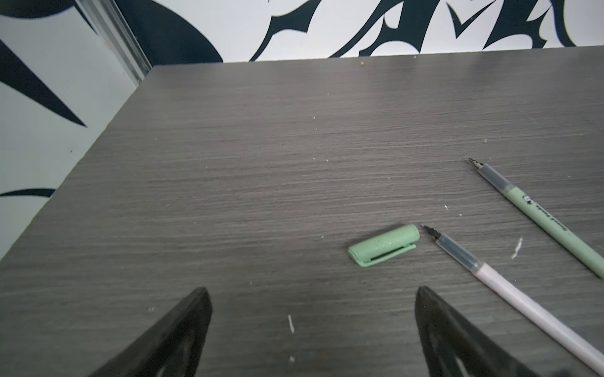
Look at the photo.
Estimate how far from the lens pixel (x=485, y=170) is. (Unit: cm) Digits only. 20.9
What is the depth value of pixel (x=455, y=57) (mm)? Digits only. 369
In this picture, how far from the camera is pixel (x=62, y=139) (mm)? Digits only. 289
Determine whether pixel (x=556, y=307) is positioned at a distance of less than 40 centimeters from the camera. Yep.
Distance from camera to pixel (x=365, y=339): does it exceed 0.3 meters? Nope.
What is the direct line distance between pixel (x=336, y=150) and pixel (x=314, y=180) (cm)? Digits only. 4.9
